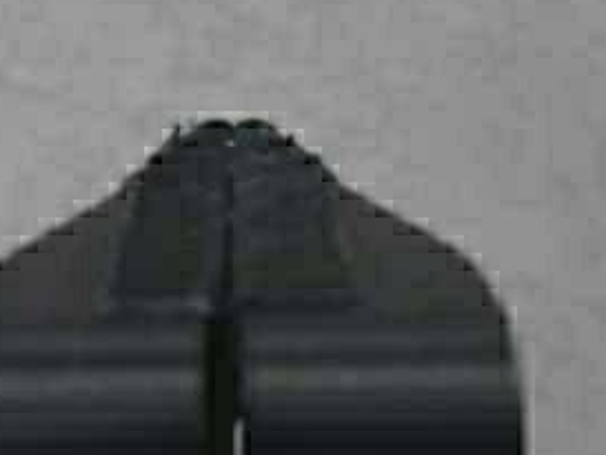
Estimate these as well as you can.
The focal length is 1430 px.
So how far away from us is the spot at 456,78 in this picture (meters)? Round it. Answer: approximately 1.3 meters
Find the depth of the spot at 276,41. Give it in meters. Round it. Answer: approximately 1.3 meters
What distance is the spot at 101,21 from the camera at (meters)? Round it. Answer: approximately 1.3 meters
